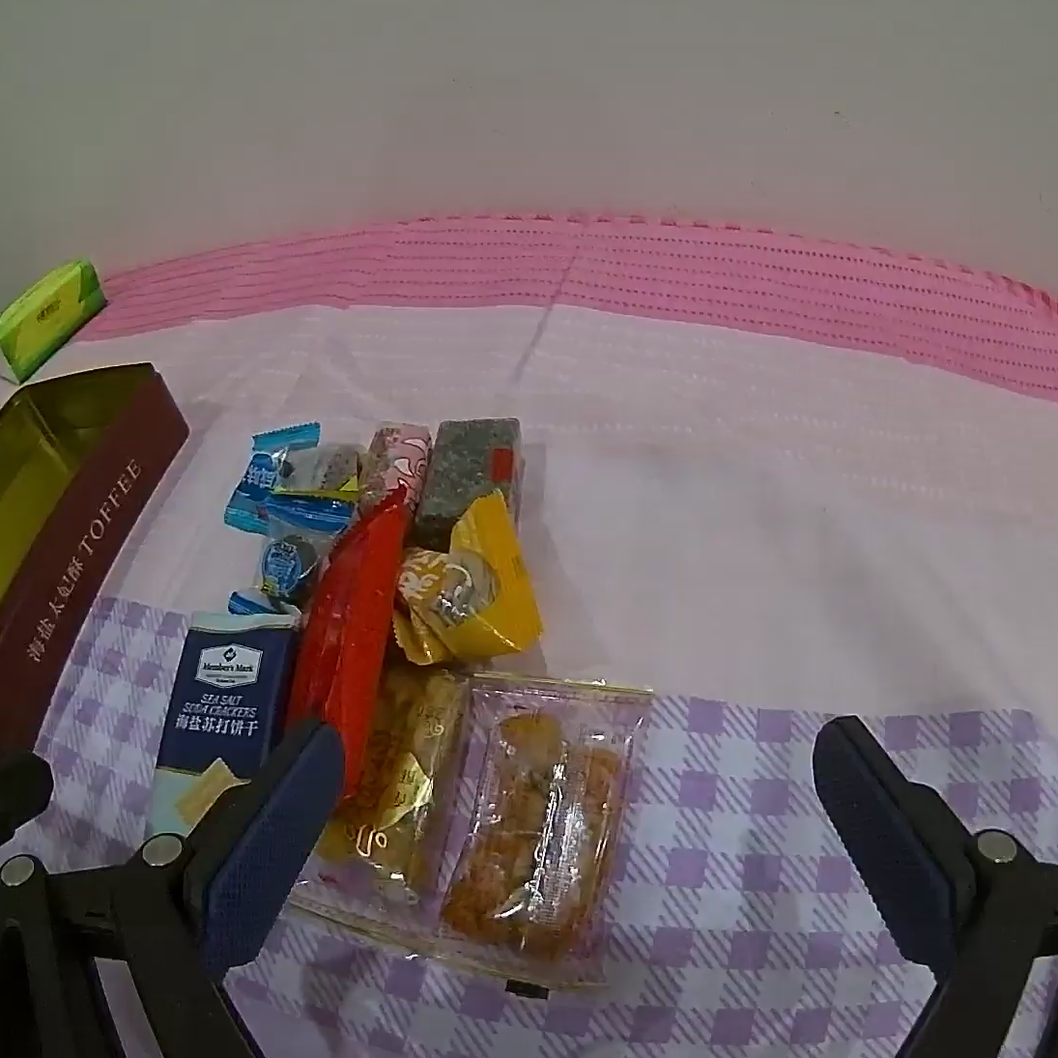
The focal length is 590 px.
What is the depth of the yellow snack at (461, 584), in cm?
19.2
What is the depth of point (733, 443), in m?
0.269
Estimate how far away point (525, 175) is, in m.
0.402
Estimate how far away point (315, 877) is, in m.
0.157
